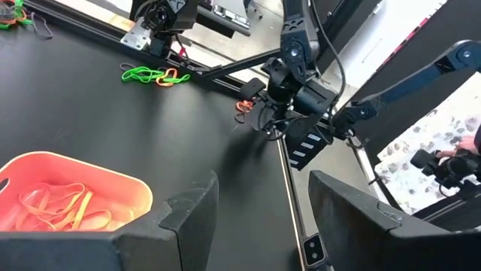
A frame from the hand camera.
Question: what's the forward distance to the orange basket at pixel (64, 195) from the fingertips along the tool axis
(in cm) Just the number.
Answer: 16.6

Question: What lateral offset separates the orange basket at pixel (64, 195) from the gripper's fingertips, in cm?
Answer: 23.7 to the left

